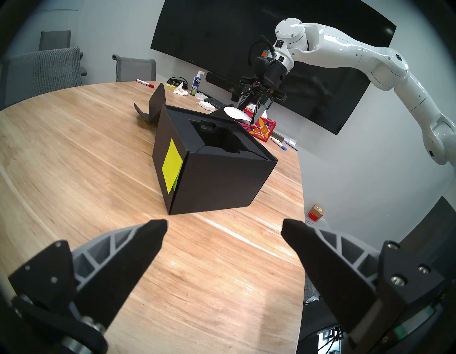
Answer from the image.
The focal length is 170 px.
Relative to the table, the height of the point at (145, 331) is 0.0 centimeters.
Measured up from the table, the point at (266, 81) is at 29.2 centimeters.
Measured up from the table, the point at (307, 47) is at 42.6 centimeters.
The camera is 28.5 centimeters above the table.
